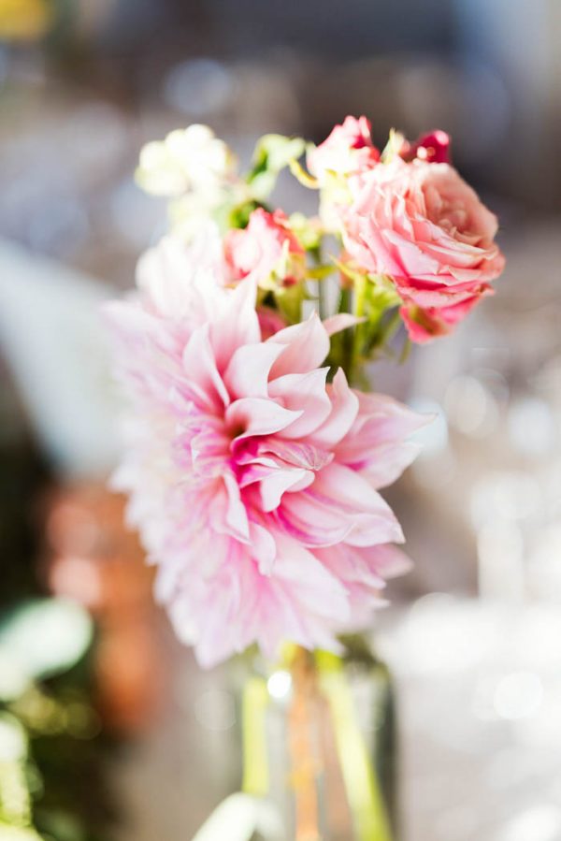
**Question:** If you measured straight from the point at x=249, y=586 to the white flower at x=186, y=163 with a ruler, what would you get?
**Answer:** About 5.5 in apart.

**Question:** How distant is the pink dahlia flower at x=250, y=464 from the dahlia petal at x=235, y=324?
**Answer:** Roughly 1.7 in in a straight line.

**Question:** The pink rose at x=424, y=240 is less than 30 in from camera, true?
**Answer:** yes

